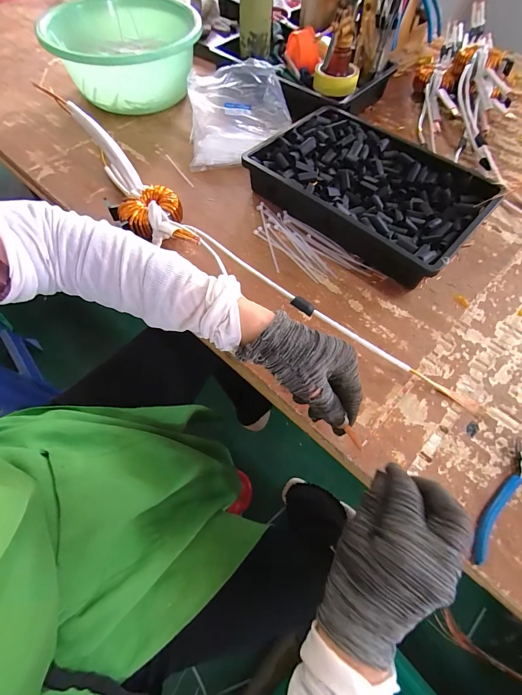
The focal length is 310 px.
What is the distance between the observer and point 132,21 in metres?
0.712

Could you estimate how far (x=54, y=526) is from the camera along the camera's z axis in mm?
314

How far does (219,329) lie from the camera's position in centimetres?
27.2

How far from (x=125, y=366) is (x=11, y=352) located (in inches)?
23.95

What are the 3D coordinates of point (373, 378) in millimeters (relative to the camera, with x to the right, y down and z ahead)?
(147, 41, 404)

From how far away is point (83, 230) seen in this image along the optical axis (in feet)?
0.908

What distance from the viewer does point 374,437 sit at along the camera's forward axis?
0.367 meters

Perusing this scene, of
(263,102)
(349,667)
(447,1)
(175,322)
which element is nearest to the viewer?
(349,667)

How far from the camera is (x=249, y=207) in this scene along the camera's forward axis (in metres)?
0.553

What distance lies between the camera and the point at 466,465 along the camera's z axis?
1.151 ft

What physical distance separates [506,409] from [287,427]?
0.752 m

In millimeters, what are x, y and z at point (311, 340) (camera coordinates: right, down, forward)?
(43, -6, 265)

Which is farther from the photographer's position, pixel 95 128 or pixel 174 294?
pixel 95 128

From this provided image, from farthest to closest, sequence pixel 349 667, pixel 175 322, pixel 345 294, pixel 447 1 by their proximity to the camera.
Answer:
pixel 447 1 → pixel 345 294 → pixel 175 322 → pixel 349 667

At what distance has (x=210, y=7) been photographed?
0.891m

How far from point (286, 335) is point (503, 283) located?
0.426m

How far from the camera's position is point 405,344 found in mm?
427

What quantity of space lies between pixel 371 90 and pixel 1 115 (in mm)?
801

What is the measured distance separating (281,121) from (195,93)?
0.178m

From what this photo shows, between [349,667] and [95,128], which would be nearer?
[349,667]

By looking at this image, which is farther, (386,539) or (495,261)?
(495,261)

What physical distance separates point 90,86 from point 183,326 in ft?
2.196

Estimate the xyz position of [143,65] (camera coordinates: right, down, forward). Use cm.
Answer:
(-22.2, -53.3, 59.6)
